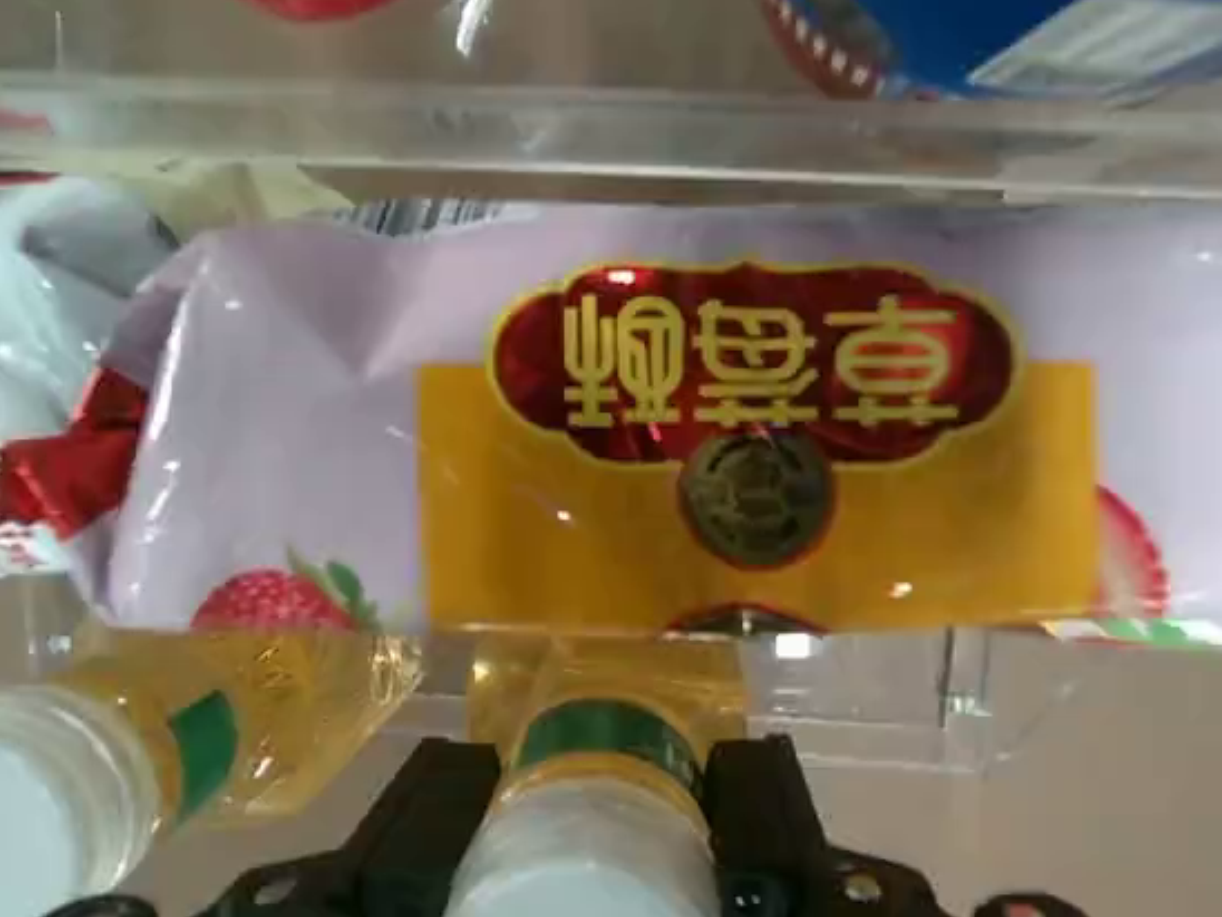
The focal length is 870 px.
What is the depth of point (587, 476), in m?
0.10
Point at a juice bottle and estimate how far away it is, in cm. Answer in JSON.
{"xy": [166, 728], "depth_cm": 16.1}
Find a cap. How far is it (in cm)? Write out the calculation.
Location: (580, 915)
Opposite edges: (449, 903), (716, 903)
Size in pixels = 716 - 449 = 267 px
Actual size: about 3.1 cm
Distance = focal length * actual size / size in pixels = 870 * 3.1 / 267 = 10.1 cm
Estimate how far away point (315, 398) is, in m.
0.10
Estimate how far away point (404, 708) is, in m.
0.30
